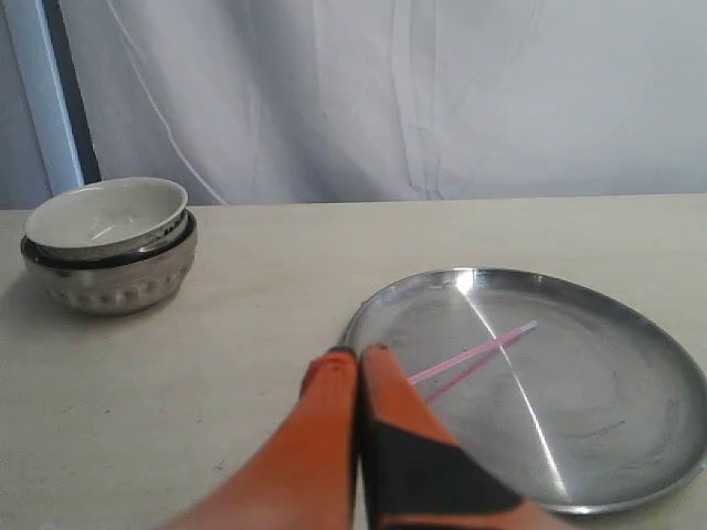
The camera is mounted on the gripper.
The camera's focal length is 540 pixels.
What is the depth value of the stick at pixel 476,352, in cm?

43.6

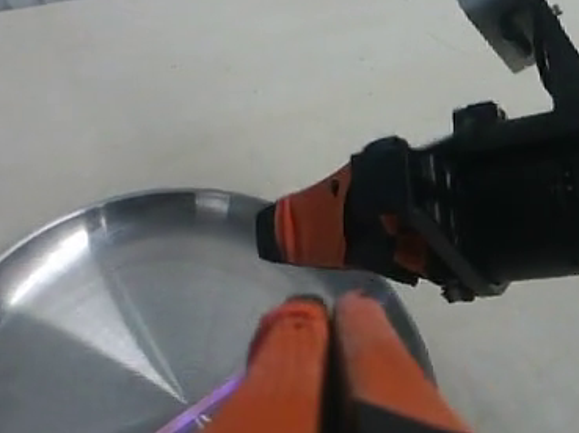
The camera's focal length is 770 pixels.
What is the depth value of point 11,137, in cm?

52.4

